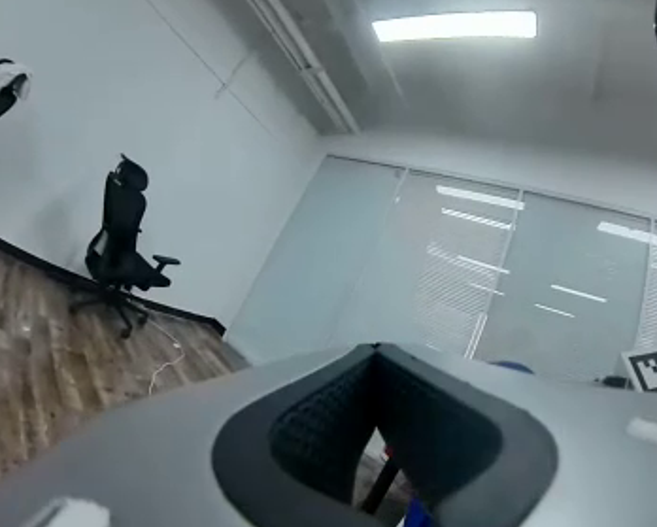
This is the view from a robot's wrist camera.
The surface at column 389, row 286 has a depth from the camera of 2.39 metres.
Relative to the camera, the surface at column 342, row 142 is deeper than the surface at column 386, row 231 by 0.63 metres.
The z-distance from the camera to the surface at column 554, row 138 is 1.94 metres.
